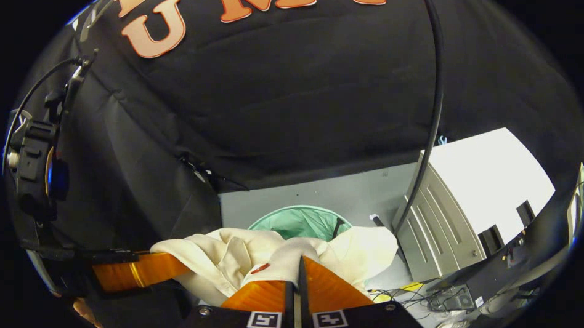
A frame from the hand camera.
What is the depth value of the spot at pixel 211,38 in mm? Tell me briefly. 595 millimeters, roughly.
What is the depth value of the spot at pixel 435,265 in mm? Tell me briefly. 406 millimeters, roughly.
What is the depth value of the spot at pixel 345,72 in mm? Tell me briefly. 764 millimeters, roughly.
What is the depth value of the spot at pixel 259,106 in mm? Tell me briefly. 876 millimeters, roughly.
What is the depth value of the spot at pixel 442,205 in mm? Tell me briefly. 405 millimeters, roughly.
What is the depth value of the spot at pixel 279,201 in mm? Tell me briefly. 1229 millimeters, roughly.
